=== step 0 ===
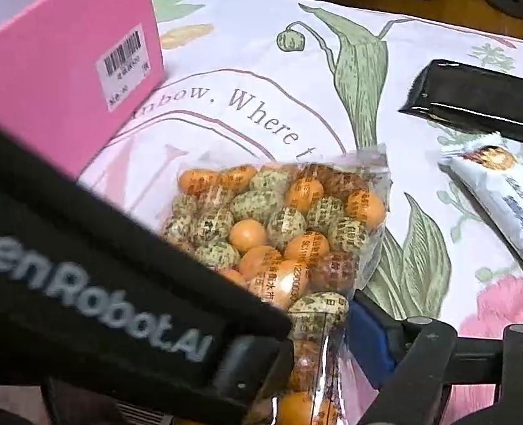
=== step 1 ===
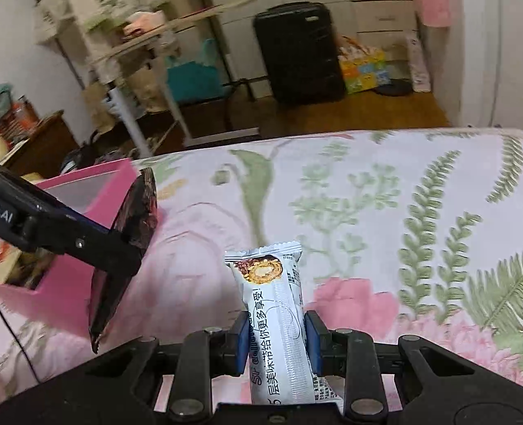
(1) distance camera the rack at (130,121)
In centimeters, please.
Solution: I'd estimate 102.4 centimetres.
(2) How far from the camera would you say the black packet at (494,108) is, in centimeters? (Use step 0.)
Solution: Depth: 25.5 centimetres.
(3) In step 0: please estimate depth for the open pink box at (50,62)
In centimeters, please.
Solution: Its depth is about 21.2 centimetres.
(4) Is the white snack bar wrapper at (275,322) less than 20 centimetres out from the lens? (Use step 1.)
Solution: Yes
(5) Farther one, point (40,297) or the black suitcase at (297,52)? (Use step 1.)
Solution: I think the black suitcase at (297,52).
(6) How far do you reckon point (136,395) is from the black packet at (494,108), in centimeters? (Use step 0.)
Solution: My estimate is 27.1 centimetres.
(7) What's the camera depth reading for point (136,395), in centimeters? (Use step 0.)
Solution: Its depth is about 5.0 centimetres.
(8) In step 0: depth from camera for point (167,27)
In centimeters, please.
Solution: Point (167,27) sits about 37.6 centimetres away.
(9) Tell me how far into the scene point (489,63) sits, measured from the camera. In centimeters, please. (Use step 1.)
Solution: That's 77.2 centimetres.
